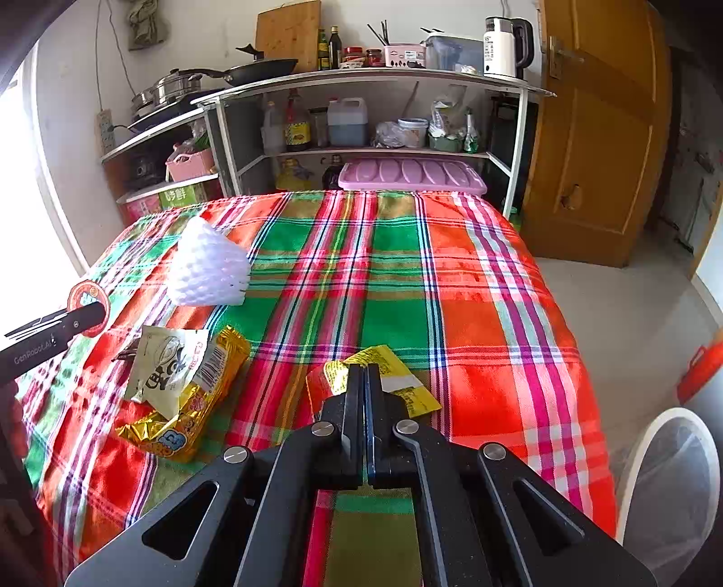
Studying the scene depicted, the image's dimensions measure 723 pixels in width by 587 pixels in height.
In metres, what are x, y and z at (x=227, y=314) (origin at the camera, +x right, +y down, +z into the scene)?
(-0.100, 0.008, 0.194)

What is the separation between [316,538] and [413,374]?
0.102 m

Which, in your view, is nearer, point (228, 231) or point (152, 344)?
point (152, 344)

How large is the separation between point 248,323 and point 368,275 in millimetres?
98

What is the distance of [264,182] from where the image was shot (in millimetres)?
1143

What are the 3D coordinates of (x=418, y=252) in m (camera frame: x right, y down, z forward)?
(0.051, -0.045, 0.236)

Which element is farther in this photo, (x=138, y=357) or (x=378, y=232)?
(x=378, y=232)

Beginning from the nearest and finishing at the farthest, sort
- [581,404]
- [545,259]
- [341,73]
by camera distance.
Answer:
[581,404] → [341,73] → [545,259]

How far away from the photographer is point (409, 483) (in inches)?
2.49

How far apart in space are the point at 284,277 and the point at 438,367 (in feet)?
0.459

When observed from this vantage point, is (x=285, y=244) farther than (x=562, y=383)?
Yes

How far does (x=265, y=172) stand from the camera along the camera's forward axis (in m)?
1.131

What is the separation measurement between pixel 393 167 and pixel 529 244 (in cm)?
67.1

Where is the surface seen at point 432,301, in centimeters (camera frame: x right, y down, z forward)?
(5.2, -0.2, 19.1)

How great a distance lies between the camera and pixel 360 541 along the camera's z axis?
0.089 metres

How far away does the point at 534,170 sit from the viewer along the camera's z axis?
816mm

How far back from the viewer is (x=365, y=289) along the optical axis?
205 mm

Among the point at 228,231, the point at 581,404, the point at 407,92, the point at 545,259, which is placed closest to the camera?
the point at 581,404

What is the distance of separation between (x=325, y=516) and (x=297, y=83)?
1.091 m

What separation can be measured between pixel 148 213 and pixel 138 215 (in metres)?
0.074

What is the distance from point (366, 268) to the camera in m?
0.222

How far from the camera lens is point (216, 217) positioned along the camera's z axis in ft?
1.031

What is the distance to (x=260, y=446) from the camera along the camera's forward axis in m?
0.124
